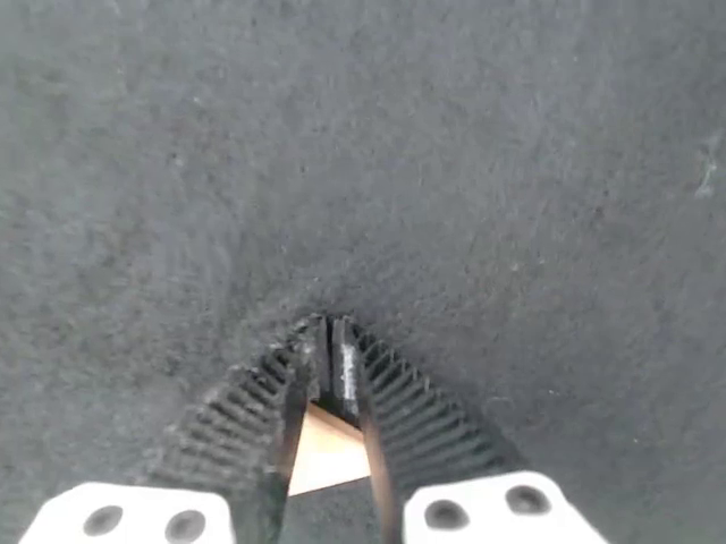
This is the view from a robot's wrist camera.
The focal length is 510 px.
**Question:** Guess how far the point at (253, 117) is from the lens. (in inches) Leave out the unit.
**Answer:** 4.1

**Question:** Quick one: depth of the point at (208, 359) (inches)? Leave out the unit.
**Answer:** 4.6

**Question:** Does the gap between the lens and the point at (618, 133) exceed 7.4 inches? True or false?
**Answer:** False

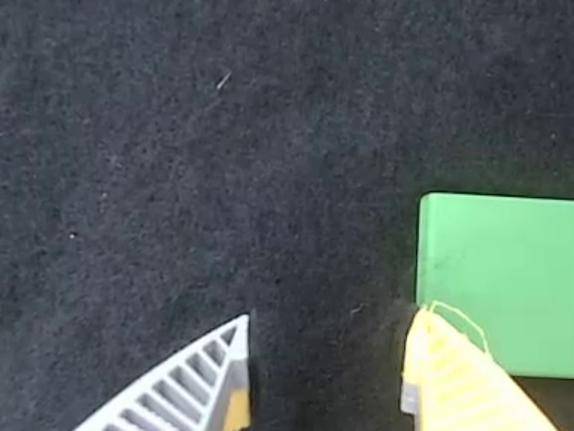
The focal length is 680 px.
**Question:** Guess how far the point at (403, 245) is from the lens. (in inches) Leave out the unit.
**Answer:** 5.4

**Question:** Quick one: depth of the point at (2, 258) (inches)? Leave out the unit.
**Answer:** 5.4

**Question:** Does the gap between the lens and the point at (106, 55) exceed 7.2 inches? True or false?
**Answer:** False

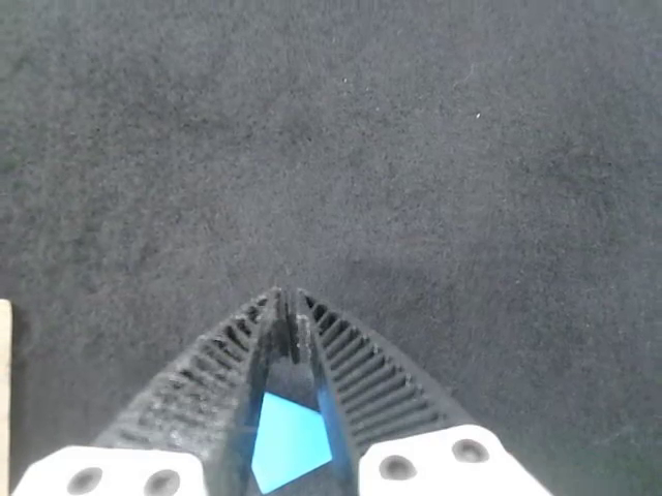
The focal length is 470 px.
**Question:** Guess how far the point at (14, 65) is from the lens. (in inches) Leave out the unit.
**Answer:** 6.5

**Question:** Quick one: depth of the point at (643, 409) (inches)? Leave out the unit.
**Answer:** 5.7

**Question:** Does the gap between the lens and the point at (64, 193) exceed 8 inches? True or false?
**Answer:** False

